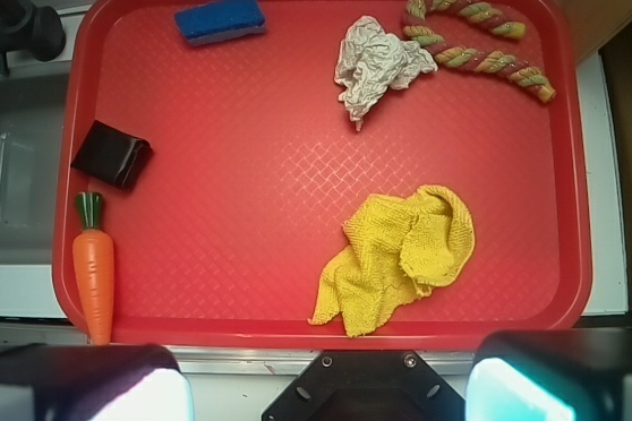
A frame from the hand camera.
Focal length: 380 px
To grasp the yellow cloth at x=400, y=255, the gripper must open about 8 centimetres.
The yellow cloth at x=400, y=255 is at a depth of 26 centimetres.
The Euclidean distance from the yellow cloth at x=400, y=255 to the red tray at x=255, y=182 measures 12 centimetres.
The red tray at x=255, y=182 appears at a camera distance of 29 centimetres.
